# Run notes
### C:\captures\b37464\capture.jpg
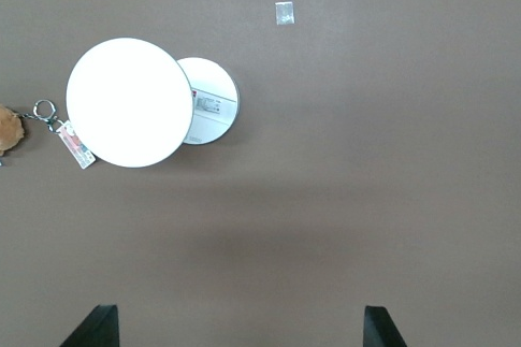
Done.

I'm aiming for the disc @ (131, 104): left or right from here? Left
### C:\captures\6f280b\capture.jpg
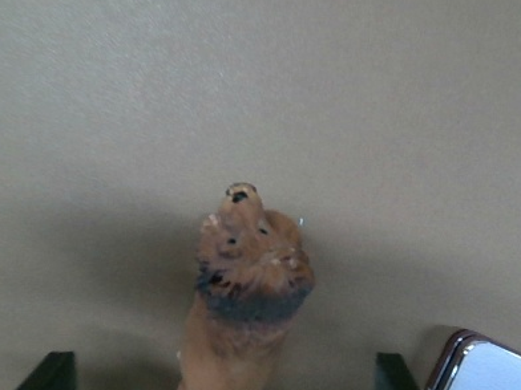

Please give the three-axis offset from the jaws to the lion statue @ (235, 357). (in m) Right by 0.004 m, up by 0.011 m and back by 0.018 m
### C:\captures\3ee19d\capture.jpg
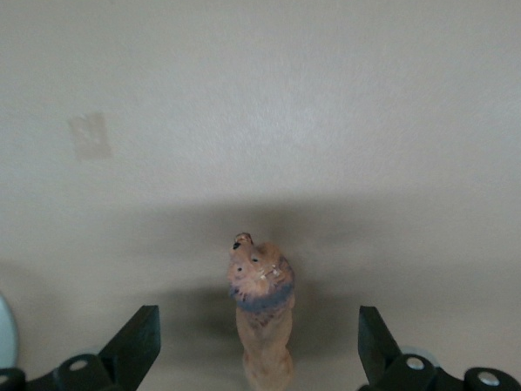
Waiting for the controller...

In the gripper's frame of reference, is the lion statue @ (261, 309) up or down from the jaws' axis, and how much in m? Up by 0.004 m
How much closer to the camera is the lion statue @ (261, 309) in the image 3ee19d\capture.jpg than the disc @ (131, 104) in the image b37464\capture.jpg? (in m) 0.213 m
